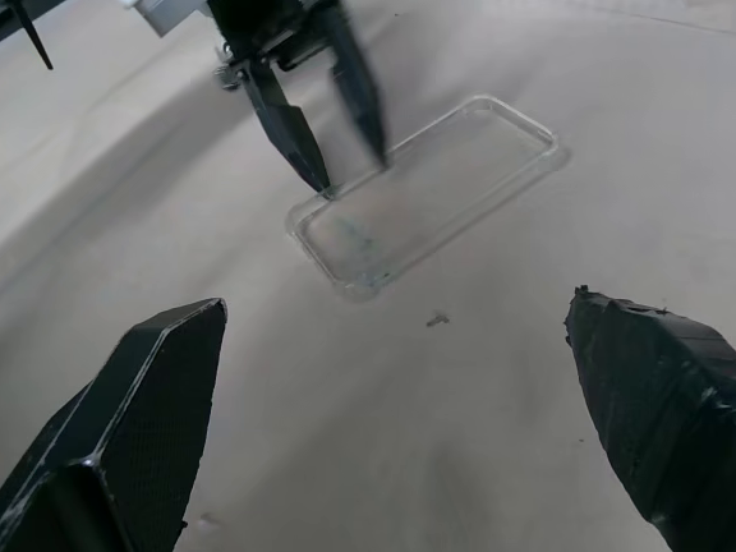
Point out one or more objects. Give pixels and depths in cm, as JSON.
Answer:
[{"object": "case", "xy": [426, 192], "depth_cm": 22.4}]

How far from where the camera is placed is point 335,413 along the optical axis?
0.175 meters

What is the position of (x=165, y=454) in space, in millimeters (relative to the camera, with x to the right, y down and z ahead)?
(-29, 25, 70)

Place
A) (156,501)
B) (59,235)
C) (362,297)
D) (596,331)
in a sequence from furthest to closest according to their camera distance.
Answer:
(59,235)
(362,297)
(596,331)
(156,501)

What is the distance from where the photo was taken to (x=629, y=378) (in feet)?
0.264

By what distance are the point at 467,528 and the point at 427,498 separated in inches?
0.54

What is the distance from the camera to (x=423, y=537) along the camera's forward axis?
0.145 metres

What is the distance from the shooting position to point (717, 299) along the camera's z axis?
16.1 cm

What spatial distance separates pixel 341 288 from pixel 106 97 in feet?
0.979

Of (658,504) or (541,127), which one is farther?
(541,127)

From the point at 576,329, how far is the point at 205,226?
0.200m

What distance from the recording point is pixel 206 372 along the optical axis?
0.089 meters

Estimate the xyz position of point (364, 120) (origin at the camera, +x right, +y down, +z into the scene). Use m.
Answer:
(-0.002, -0.072, 0.233)

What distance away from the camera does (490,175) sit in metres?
0.220

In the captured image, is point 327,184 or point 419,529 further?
point 327,184

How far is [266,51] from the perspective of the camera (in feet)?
0.733

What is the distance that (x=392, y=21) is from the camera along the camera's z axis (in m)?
0.323

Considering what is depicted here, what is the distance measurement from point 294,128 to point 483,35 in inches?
5.20
